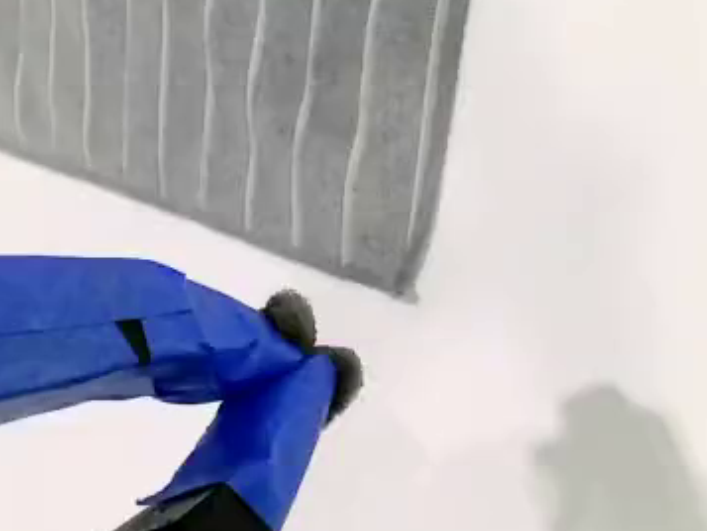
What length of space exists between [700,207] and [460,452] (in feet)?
0.346

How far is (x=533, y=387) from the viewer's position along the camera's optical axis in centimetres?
26.8

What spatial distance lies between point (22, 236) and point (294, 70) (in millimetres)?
153

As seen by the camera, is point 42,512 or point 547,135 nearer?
point 547,135

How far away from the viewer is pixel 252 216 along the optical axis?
0.303 metres

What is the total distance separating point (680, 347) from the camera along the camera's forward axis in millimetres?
246

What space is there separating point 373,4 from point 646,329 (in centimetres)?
12.2

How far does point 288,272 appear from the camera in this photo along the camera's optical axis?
0.301 meters

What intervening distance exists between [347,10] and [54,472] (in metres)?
0.231

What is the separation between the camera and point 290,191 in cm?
29.2

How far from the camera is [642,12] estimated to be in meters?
0.234

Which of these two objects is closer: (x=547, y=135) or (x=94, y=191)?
(x=547, y=135)

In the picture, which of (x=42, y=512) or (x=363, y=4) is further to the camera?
(x=42, y=512)

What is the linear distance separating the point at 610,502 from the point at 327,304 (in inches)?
4.20

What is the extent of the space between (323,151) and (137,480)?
0.508ft

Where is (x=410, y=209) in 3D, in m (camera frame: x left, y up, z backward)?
(-0.017, 0.017, -0.271)

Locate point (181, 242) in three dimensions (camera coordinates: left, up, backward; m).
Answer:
(0.062, 0.008, -0.325)

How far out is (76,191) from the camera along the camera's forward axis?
0.349m

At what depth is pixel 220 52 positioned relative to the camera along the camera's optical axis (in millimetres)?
296

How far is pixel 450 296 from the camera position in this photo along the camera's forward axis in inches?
10.71

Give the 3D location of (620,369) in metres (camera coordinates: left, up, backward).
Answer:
(-0.077, -0.030, -0.255)
